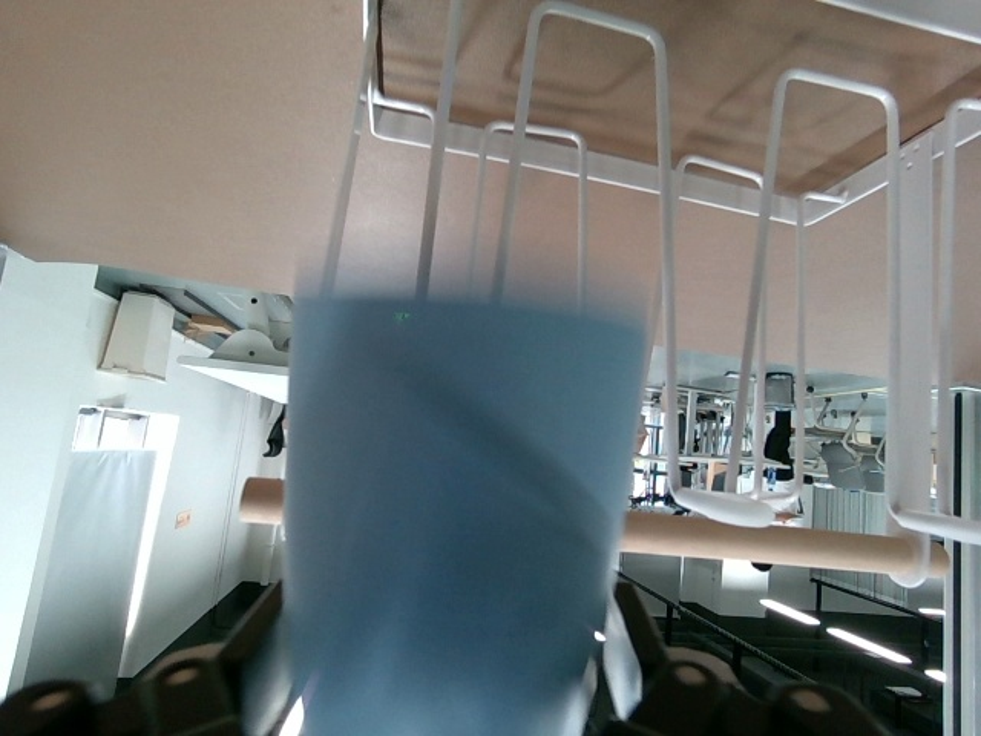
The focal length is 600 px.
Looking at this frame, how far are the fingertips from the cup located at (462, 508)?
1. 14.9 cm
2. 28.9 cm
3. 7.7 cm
3. 7.7 cm
